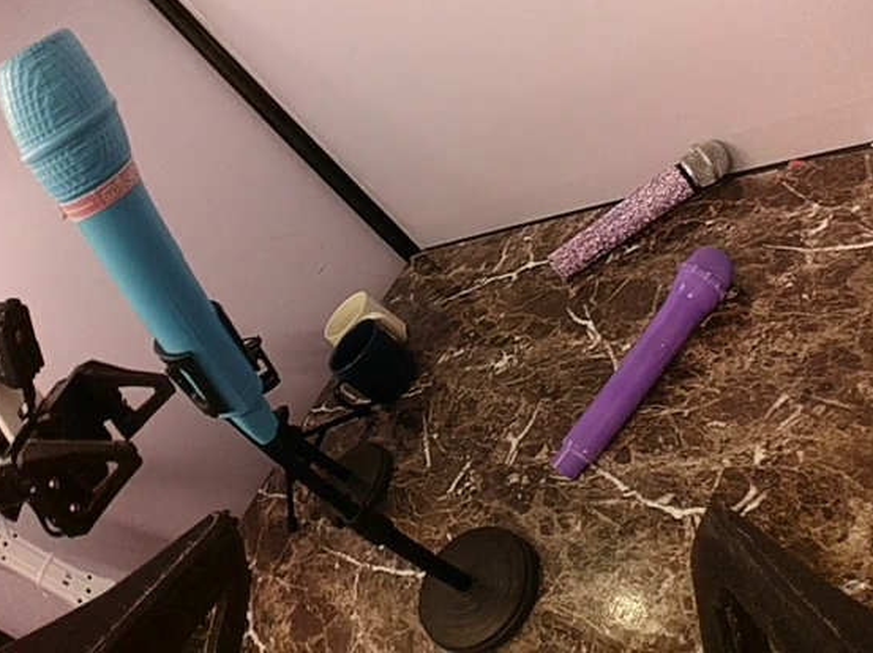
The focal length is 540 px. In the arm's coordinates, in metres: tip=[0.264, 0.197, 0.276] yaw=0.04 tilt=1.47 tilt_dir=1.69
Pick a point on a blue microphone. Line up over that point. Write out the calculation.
Blue microphone: at (59, 108)
Going straight down, the gripper lands: below the image
Offset right in the image ≈ -0.079 m
Offset up in the image ≈ 0.107 m
Image right, in the arm's axes = (cos(yaw), sin(yaw)) = (cos(0.04), sin(0.04)) = (0.999, 0.040)
Image up, in the arm's axes = (-sin(yaw), cos(yaw)) = (-0.040, 0.999)
Move = offset right × image right + offset up × image up = -0.079 × (0.999, 0.040) + 0.107 × (-0.040, 0.999) = (-0.083, 0.104) m
New position = tip + move = (0.264, 0.197) + (-0.083, 0.104) = (0.181, 0.301) m
Distance to move = √((-0.083)² + 0.104²) = 0.133 m
Lined up before moving (within 0.02 m)? 0.133 ≥ 0.02, so no
